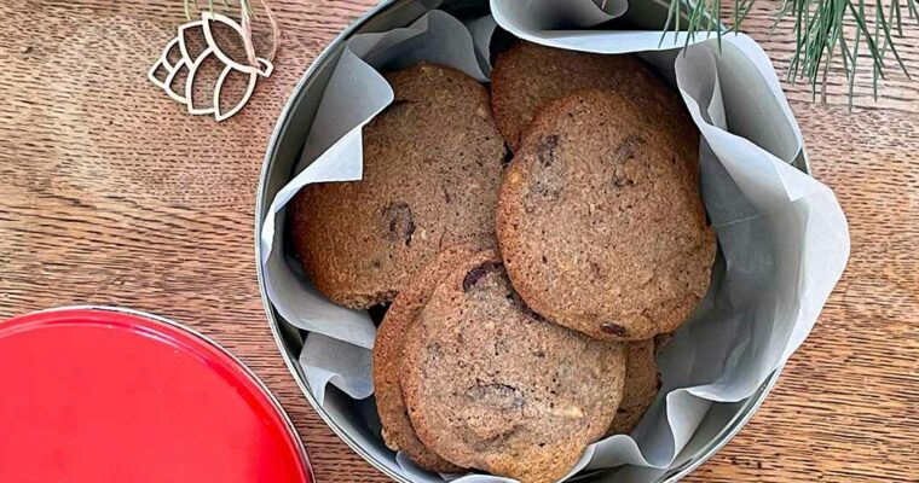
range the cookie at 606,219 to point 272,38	5.8 inches
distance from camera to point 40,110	25.4 inches
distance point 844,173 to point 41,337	12.1 inches
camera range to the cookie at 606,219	23.4 inches
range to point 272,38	25.0 inches
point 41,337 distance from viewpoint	24.3 inches
